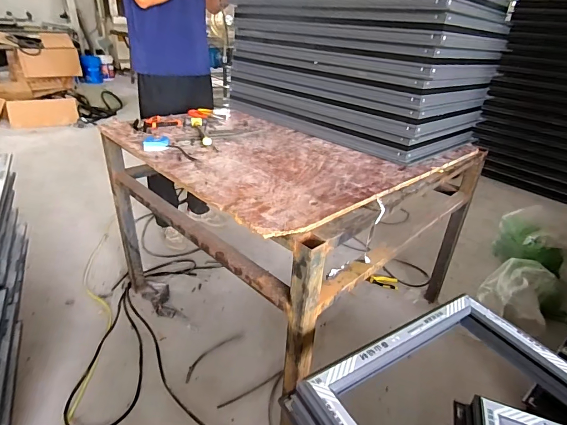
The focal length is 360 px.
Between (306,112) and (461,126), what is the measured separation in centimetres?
55.6

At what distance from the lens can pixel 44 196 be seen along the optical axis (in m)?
2.062

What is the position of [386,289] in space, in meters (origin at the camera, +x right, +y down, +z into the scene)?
(0.479, 0.357, 1.632)

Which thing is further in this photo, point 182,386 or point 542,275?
point 542,275

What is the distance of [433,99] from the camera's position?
95.8 centimetres

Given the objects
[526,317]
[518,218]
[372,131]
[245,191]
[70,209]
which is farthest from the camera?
[70,209]

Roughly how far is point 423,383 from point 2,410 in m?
1.226

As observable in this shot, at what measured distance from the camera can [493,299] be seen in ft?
4.708

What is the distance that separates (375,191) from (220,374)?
0.842 m

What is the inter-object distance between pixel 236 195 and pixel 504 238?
1632mm

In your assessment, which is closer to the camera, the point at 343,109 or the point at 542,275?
the point at 343,109

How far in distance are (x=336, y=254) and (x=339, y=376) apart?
1.271 meters

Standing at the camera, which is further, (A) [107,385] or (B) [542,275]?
(B) [542,275]

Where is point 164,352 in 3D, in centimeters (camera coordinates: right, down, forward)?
(-42.9, 50.6, 129.2)

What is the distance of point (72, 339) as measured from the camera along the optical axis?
4.286ft

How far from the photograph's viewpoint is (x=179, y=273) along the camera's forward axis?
1.660 metres

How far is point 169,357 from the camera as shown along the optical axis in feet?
4.184

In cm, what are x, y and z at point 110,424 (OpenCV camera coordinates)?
(-51.3, 62.8, 106.7)

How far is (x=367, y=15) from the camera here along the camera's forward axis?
102.4cm

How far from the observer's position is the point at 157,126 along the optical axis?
1.210 metres

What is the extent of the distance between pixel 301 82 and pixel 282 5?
26.3cm

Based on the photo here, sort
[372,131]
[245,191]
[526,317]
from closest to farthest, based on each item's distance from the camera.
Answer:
[245,191] → [372,131] → [526,317]

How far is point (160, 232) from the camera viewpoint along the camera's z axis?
1881mm
